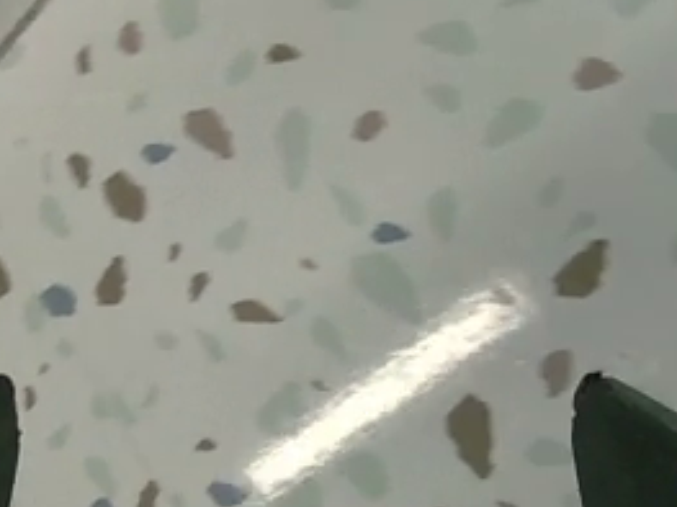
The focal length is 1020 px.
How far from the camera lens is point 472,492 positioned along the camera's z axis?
0.298m

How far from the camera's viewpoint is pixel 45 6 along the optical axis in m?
0.339

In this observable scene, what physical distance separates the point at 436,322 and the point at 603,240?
5.4 centimetres

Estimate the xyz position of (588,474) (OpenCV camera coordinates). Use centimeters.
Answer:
(3.6, 3.2, 14.7)

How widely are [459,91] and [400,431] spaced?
0.334 feet

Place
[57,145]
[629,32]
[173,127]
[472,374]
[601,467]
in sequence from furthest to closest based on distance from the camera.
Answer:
[57,145] > [173,127] > [472,374] > [629,32] > [601,467]

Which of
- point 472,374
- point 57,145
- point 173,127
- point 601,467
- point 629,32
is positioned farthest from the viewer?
point 57,145

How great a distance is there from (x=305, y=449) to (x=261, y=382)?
1.00 inches

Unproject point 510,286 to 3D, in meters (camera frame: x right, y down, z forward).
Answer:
(0.048, 0.010, 0.283)

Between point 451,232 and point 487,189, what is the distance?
0.054 feet

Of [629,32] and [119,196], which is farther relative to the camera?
[119,196]

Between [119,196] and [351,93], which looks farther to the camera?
[119,196]

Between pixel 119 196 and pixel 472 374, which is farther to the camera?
pixel 119 196

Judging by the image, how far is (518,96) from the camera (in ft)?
0.900

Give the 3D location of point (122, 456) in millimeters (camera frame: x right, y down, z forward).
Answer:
(-77, 72, 354)

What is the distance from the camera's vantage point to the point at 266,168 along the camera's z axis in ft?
1.022

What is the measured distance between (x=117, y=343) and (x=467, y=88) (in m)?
0.151

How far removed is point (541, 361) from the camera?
11.12 inches

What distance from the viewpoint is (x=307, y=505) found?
32.3 cm

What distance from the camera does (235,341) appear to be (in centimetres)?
32.6

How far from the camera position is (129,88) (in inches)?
12.94

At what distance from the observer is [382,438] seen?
0.308 metres

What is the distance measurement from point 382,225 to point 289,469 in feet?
0.286
